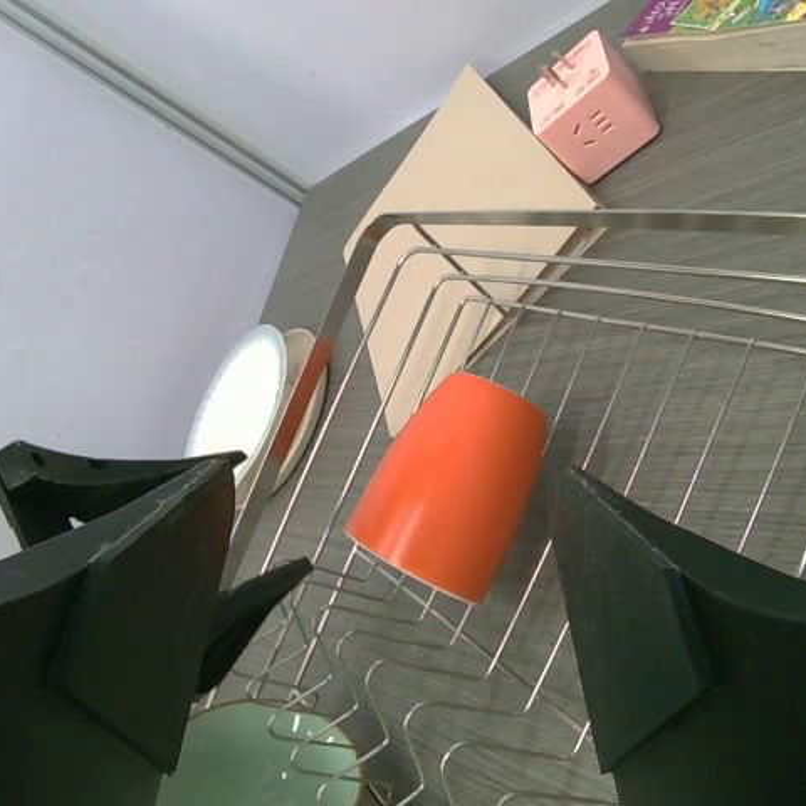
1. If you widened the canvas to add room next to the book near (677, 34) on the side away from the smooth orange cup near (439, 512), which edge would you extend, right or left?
right
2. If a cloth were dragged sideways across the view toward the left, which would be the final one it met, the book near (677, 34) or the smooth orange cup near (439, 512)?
the smooth orange cup
